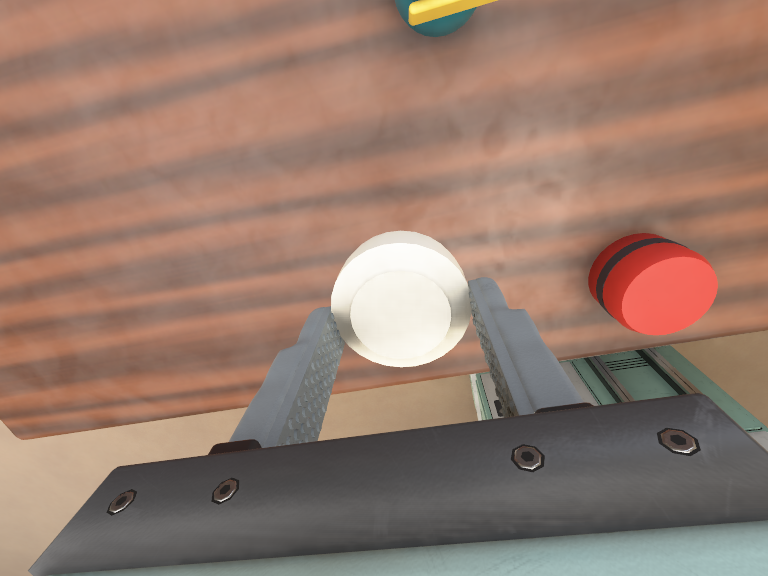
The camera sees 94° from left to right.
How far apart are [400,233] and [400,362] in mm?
56

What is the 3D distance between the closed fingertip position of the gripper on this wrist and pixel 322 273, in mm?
189

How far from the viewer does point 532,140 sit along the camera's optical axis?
27.1cm

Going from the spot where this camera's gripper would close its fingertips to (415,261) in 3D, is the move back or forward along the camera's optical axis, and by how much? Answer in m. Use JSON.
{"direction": "back", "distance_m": 0.018}

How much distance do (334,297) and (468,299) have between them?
0.177ft

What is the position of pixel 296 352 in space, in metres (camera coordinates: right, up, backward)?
(-0.030, -0.022, -0.122)

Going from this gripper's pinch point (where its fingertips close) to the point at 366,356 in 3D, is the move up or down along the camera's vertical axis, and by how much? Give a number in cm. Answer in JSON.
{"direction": "down", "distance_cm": 1.9}

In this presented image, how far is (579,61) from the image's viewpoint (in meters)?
0.248

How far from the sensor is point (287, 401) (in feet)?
0.330

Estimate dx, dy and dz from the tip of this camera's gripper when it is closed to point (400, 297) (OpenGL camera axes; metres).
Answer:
(-0.002, 0.007, 0.015)

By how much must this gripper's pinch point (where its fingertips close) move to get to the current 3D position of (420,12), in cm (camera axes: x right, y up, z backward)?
(1.0, 14.4, -2.0)

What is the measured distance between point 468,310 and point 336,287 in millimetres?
54

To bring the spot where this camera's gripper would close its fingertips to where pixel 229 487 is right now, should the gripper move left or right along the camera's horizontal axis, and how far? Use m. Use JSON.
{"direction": "left", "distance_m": 0.035}

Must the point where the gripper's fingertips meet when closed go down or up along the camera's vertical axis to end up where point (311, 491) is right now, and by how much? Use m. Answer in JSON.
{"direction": "down", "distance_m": 0.022}

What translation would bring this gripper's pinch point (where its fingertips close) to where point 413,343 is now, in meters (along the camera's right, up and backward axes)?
(0.004, -0.012, 0.006)

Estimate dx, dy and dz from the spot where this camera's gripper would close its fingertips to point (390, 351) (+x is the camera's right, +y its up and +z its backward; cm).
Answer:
(-0.5, -1.6, 0.4)

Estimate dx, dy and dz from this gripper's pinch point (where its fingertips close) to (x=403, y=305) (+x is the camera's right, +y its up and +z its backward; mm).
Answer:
(-1, 4, 13)

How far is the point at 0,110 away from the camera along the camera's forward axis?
284 mm

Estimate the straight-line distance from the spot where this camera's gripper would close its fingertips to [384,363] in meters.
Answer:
0.025

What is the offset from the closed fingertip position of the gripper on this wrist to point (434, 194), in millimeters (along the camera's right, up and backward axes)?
(33, 88, -140)
